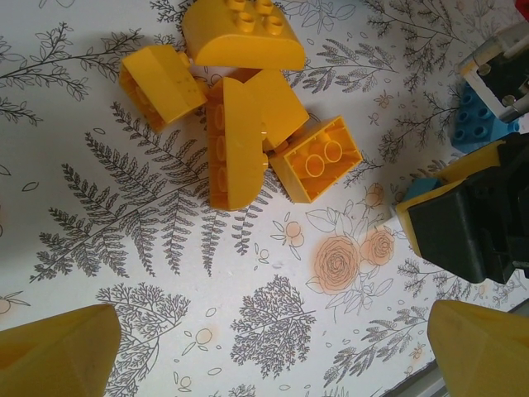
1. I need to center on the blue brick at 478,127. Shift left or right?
right
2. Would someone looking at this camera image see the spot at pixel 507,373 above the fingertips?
no
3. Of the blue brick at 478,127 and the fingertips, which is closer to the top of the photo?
the blue brick at 478,127
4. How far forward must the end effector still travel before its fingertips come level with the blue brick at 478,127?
18.6cm
